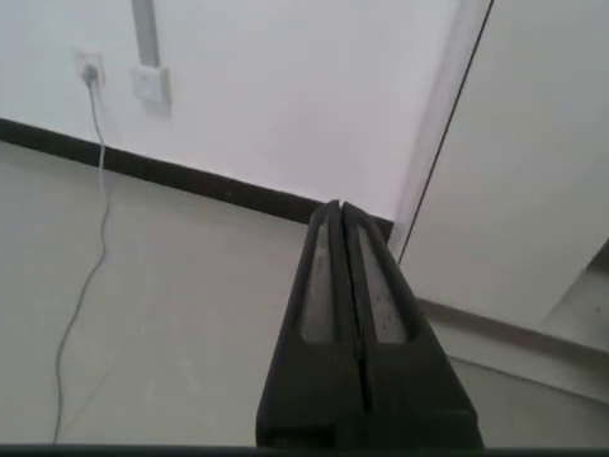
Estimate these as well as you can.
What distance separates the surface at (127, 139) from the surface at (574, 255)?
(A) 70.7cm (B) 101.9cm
(B) 101.9cm
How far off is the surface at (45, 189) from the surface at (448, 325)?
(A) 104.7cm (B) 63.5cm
(A) 104.7cm
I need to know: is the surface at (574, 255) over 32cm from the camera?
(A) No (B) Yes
(B) Yes
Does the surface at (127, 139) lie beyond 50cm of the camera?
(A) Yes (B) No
(A) Yes
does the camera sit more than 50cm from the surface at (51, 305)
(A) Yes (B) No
(A) Yes
